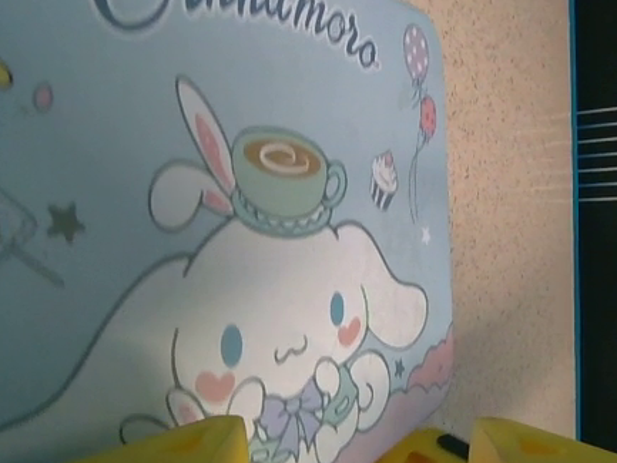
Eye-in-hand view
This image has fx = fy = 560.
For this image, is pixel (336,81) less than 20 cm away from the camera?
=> yep
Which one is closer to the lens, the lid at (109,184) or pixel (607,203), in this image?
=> the lid at (109,184)
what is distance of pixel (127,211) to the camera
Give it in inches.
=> 3.6 in
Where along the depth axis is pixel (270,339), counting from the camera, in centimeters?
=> 11.8 cm
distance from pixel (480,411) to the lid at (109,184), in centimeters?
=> 37.6 cm
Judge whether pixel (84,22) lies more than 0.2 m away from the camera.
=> nope
